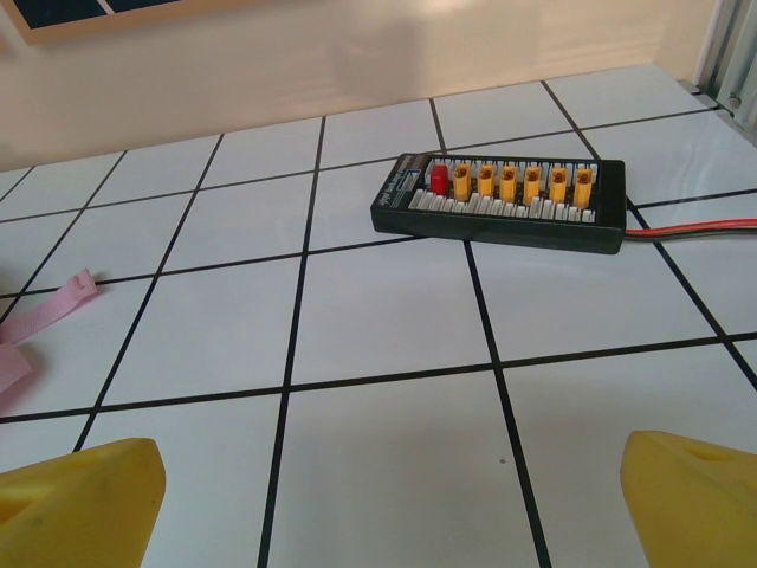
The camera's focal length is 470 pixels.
**Checking alignment with the black box seen at x=503, y=200: does the arm go left or right?**
Right.

**Checking alignment with the pink strap seen at x=47, y=302: does the arm go left or right?**
Left.

**how far ahead along the gripper direction is the black box seen at x=503, y=200**
7.9 in.

**After a 4 in push forward along its pointing axis, is the end effector still shy of the pink strap seen at x=47, y=302? Write 1 for yes and 0 for no.**
1

